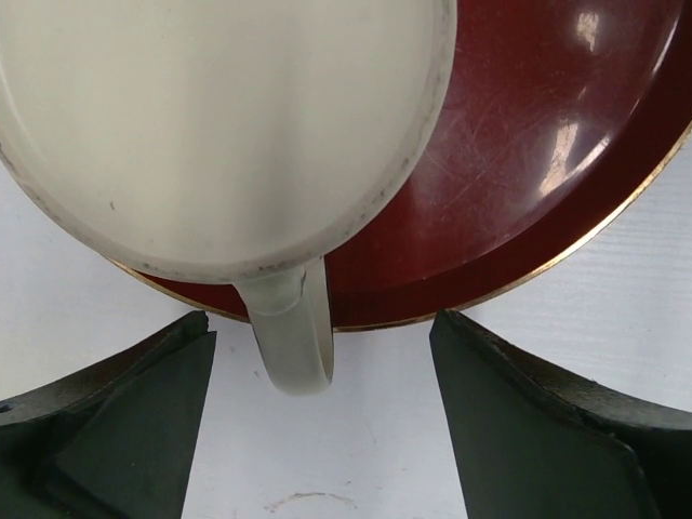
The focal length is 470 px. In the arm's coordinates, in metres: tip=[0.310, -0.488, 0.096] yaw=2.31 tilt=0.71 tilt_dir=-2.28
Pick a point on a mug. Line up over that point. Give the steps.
Mug: at (210, 127)
Where the gripper would land: (322, 328)
Gap right in the picture ≈ -0.016 m
Gap up in the picture ≈ 0.057 m
Picture right, in the arm's axes = (cos(yaw), sin(yaw)) = (cos(2.31), sin(2.31)) = (-0.674, 0.739)
Picture up, in the arm's axes = (-sin(yaw), cos(yaw)) = (-0.739, -0.674)
Move = gap right · picture right + gap up · picture up = -0.016 · (-0.674, 0.739) + 0.057 · (-0.739, -0.674) = (-0.031, -0.050) m
New position = tip + move = (0.310, -0.488) + (-0.031, -0.050) = (0.279, -0.538) m
Distance to move = √((-0.031)² + (-0.050)²) = 0.059 m
Lined up to begin with (within 0.02 m)? 0.059 ≥ 0.02, so no
